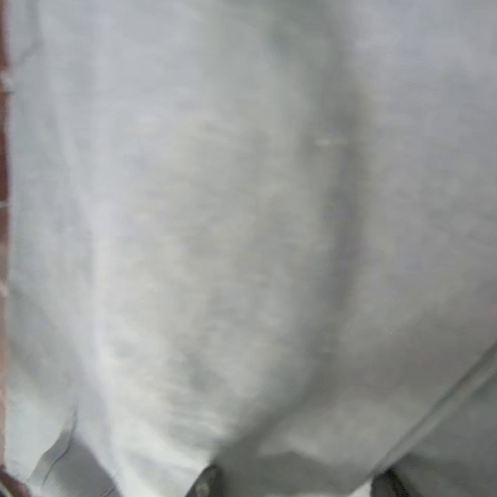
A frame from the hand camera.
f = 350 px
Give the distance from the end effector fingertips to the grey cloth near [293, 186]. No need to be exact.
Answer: roughly 3 in
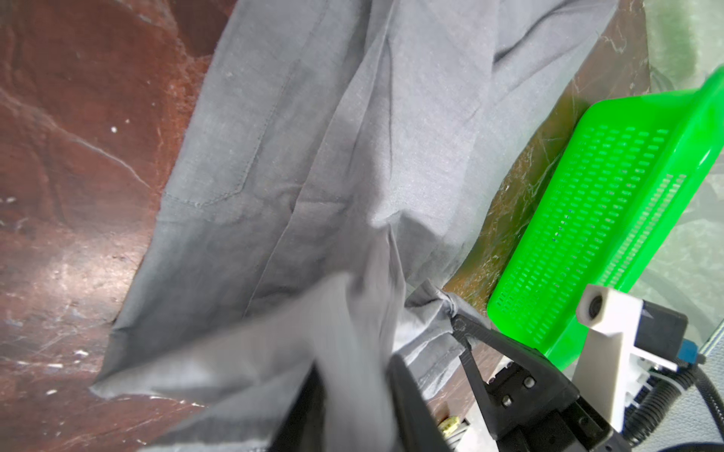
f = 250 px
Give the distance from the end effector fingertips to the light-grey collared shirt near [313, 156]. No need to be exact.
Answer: roughly 4 in
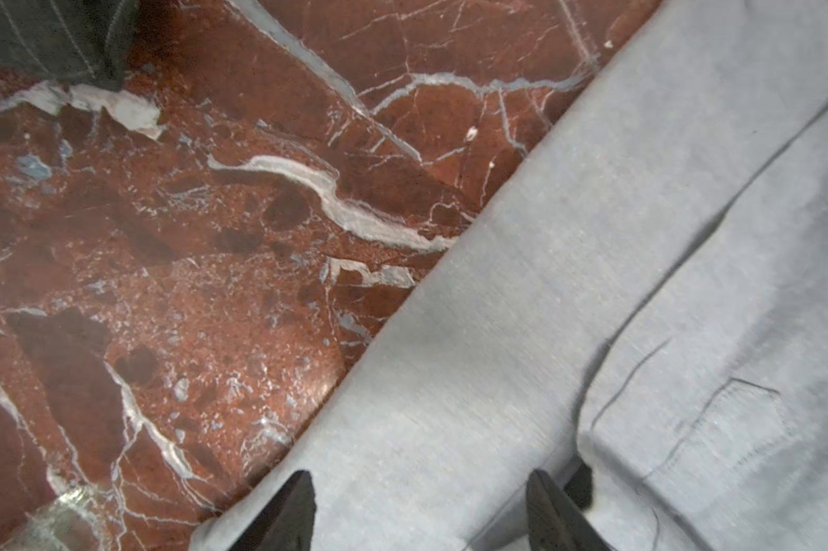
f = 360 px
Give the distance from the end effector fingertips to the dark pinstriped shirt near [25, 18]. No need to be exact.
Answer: roughly 6 in
